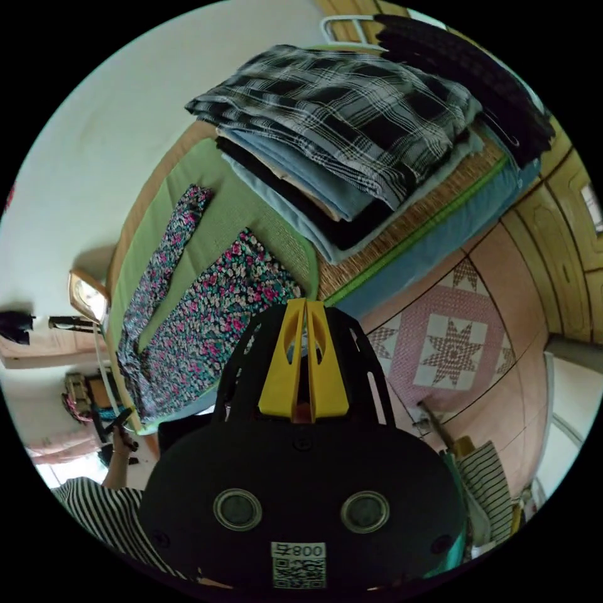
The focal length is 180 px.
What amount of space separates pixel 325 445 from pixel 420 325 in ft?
2.15

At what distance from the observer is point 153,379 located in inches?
15.14

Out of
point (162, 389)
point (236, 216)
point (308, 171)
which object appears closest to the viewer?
point (308, 171)

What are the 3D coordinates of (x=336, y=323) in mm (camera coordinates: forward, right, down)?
(95, 19, 8)

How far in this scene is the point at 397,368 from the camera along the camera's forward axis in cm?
58.7

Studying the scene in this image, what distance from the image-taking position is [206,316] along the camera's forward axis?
26.8 centimetres

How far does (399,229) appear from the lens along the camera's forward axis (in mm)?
161

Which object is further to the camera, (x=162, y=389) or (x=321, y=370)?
(x=162, y=389)

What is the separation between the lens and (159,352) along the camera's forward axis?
352 mm

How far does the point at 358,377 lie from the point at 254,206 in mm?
266

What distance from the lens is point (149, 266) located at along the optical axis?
14.31 inches

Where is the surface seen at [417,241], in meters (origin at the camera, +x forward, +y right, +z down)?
(0.156, 0.121, -0.071)

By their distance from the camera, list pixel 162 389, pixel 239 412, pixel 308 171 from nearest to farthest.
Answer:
pixel 239 412 < pixel 308 171 < pixel 162 389

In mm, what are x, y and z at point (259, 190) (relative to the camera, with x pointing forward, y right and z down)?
(228, -65, -179)

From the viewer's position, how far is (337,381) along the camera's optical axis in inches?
2.72

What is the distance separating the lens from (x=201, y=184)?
0.29m

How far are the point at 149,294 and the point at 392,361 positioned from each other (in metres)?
0.79

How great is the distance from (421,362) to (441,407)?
0.806 ft

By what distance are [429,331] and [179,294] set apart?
750 mm

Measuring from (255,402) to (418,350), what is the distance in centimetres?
67.3

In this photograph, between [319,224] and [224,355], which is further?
[224,355]

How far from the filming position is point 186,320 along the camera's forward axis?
0.30 meters
